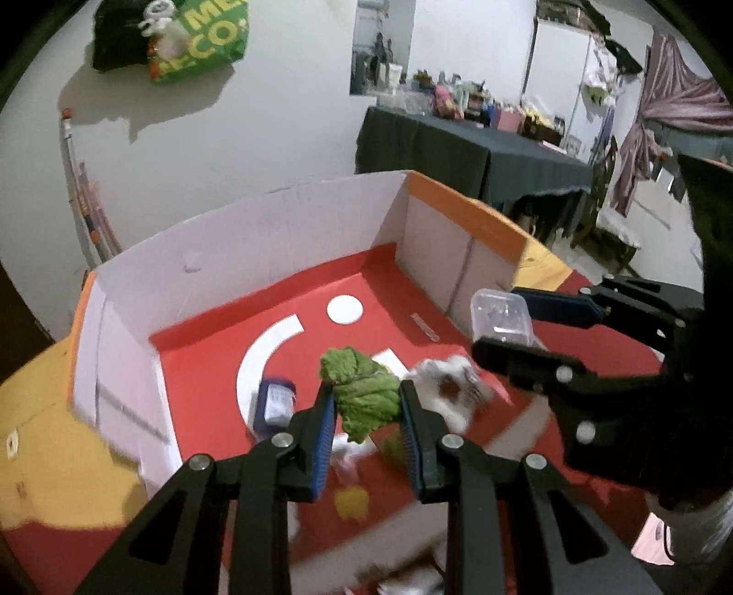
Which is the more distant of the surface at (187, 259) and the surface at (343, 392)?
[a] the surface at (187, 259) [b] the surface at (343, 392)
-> [a]
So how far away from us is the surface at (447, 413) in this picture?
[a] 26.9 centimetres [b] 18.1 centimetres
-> [b]
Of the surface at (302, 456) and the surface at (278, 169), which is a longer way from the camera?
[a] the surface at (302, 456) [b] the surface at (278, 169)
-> [b]
